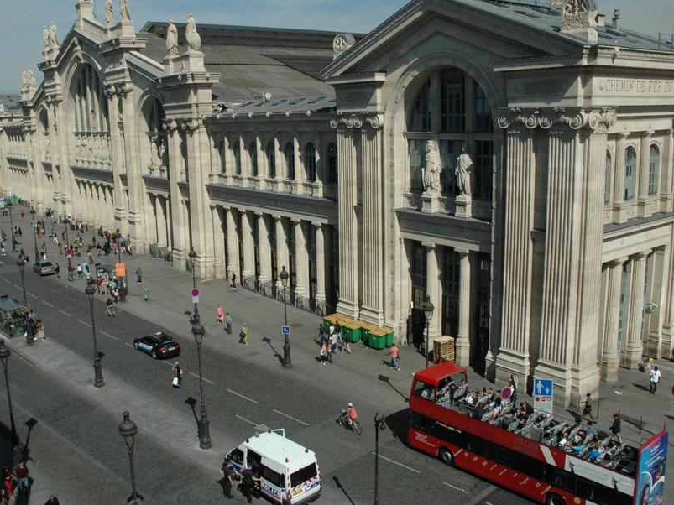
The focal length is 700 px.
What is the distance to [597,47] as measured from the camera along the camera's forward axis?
28.6m

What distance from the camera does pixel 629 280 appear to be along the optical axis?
36.3m

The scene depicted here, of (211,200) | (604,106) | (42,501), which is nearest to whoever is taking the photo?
(42,501)

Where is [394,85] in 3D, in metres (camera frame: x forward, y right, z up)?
(38.70, 3.14, 9.21)

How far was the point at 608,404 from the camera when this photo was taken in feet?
106

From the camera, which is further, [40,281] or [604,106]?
[40,281]

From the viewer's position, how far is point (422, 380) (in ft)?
93.0

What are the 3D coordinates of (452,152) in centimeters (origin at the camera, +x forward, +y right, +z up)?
(3741, 616, 534)

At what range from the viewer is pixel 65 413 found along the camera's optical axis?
32540mm

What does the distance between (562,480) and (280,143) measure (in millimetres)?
32336

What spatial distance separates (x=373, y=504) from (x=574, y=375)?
12.3 m

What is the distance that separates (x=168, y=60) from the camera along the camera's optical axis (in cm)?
5893

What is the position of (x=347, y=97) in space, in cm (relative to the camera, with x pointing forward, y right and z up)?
(4133, 64, 916)

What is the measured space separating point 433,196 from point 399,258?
4.54m

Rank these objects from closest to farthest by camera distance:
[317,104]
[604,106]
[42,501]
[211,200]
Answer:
[42,501] < [604,106] < [317,104] < [211,200]

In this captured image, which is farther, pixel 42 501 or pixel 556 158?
pixel 556 158

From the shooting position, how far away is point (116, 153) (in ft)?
234

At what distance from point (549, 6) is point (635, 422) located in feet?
87.0

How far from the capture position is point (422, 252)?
4000cm

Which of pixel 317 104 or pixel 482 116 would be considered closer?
pixel 482 116

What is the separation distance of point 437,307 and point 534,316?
280 inches

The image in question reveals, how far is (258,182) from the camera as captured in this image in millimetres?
52124

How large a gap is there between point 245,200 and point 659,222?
1148 inches
